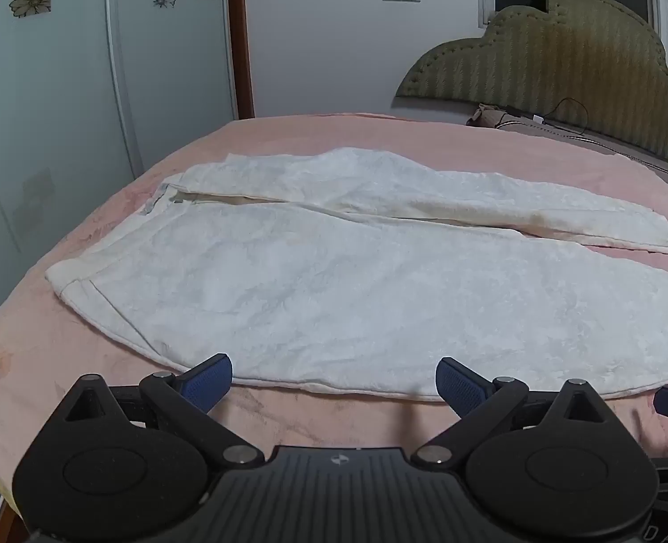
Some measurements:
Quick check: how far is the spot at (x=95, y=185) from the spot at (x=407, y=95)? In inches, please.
53.6 in
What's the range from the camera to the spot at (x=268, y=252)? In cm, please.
28.2 cm
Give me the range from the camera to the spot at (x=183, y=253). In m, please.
0.283 m
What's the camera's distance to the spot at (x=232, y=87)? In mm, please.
1463 mm
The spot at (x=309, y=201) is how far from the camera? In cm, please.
34.1 cm
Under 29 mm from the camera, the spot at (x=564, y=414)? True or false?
False
